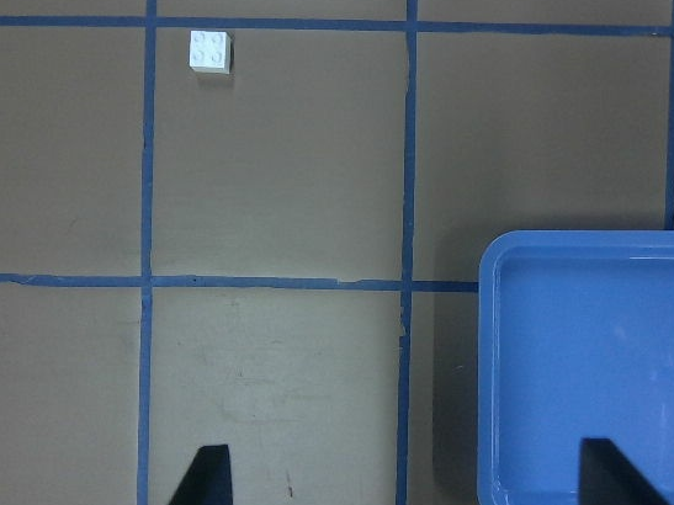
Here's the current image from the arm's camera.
What's the distance to the spot at pixel column 484, row 110 from the camera position in millimetres? Answer in a sentence. -> That's 523 mm.
What's the 3D distance the spot at pixel column 378, row 69 to the spot at pixel column 369, row 22 in millimetres? Tell me briefly. -> Straight line: 44 mm.
How far back from the lens is the spot at pixel column 369, row 22 in millimetres? Tell me briefly. -> Estimated at 526 mm.
what depth is the spot at pixel column 274, row 393 at
Report lengths in millimetres. Tell me briefly. -> 535 mm.
depth of the spot at pixel column 32, row 234
Report lengths in millimetres. Tell me briefly. -> About 542 mm from the camera.
From where this photo was taken, how far away is the spot at pixel column 276, row 325 in millimetres? Tell me briefly. -> Around 534 mm.
The spot at pixel column 484, row 110 is how far from the spot at pixel column 276, row 325 in millimetres? Tell me briefly. -> approx 277 mm
